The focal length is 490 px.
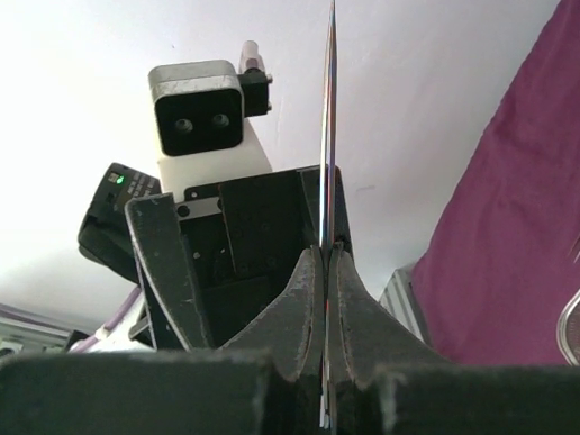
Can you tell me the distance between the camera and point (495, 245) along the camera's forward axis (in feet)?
1.871

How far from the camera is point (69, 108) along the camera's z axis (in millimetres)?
702

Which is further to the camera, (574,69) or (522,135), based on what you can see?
(522,135)

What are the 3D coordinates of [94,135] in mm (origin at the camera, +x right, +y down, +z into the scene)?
(-279, -119, 722)

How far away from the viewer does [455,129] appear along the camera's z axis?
2.321ft

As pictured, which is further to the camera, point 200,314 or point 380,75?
point 380,75

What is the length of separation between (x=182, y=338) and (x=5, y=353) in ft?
2.601

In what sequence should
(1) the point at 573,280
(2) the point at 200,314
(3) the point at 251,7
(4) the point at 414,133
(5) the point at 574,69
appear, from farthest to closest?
1. (4) the point at 414,133
2. (3) the point at 251,7
3. (5) the point at 574,69
4. (1) the point at 573,280
5. (2) the point at 200,314

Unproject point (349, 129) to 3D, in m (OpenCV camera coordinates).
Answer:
(0.089, -0.130, 0.713)

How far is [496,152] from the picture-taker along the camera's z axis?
627mm

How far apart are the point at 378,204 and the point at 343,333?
2.312 ft

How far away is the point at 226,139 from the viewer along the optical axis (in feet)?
0.833

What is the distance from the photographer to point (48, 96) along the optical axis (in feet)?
2.273

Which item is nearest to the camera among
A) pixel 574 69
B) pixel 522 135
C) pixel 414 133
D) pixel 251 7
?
pixel 574 69

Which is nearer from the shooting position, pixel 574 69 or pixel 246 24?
pixel 574 69

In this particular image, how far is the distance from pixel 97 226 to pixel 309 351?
25.9 cm

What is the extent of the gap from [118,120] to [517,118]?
54.9 cm

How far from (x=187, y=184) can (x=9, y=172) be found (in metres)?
0.625

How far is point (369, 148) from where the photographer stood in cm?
72.7

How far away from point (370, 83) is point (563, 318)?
1.425 ft

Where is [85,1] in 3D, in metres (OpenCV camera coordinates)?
(-0.258, -0.276, 0.630)

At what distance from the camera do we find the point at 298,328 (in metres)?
0.086

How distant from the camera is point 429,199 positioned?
2.520 feet
